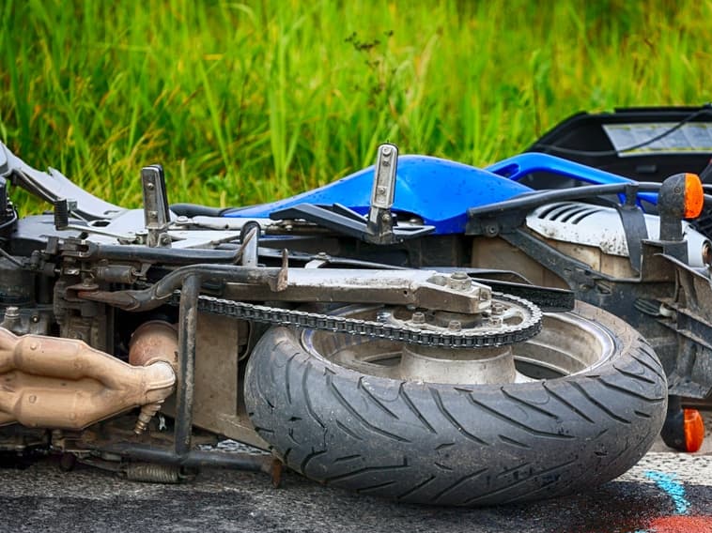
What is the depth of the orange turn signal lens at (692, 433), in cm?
662.7
